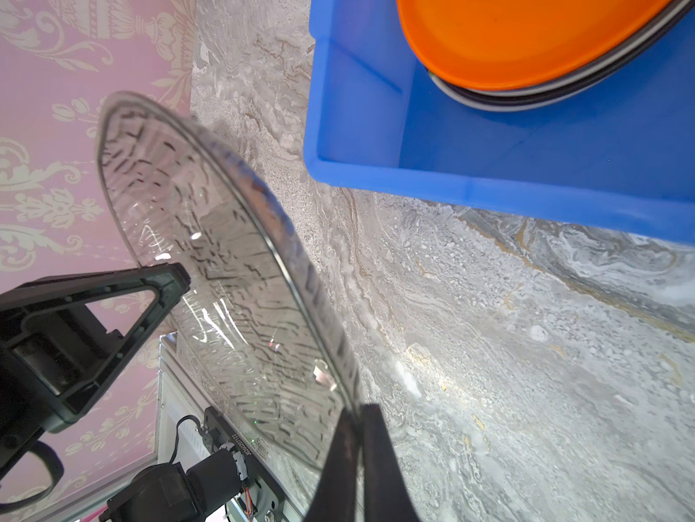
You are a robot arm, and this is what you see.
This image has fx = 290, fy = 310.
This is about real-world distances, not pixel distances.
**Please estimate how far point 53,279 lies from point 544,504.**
approx. 13.0 inches

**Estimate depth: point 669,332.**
approx. 6.2 inches

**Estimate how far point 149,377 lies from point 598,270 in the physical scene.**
approx. 30.3 inches

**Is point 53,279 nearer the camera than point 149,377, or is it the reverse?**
point 53,279

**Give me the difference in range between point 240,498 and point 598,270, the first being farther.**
approx. 11.1 inches

